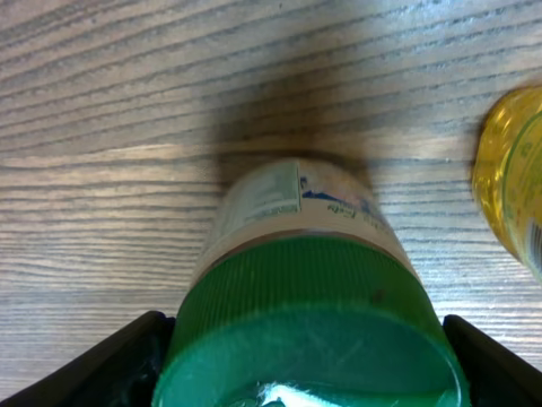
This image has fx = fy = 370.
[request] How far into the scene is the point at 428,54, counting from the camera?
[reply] 124 mm
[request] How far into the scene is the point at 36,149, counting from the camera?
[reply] 170 mm
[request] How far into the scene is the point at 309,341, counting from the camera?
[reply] 68 mm
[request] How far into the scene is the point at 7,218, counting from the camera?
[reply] 190 mm
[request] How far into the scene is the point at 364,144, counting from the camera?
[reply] 141 mm
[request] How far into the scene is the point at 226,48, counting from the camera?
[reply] 137 mm
